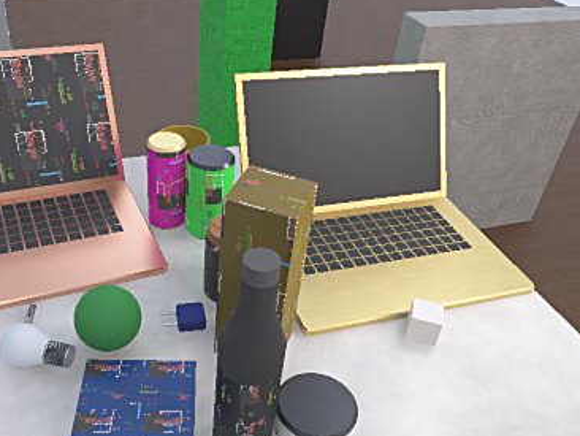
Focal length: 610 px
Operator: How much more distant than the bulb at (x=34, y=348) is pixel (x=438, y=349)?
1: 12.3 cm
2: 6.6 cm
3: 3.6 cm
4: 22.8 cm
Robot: 1
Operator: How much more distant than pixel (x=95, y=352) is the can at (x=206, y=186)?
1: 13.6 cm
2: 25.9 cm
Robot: 1
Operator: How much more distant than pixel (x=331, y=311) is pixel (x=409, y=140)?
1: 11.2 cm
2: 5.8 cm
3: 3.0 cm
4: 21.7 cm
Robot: 4
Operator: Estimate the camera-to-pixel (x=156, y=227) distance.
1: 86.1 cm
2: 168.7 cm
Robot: 1
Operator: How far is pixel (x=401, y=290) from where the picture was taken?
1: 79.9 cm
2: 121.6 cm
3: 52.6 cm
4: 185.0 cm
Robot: 1
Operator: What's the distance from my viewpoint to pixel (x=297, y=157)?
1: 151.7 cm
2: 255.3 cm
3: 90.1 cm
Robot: 3
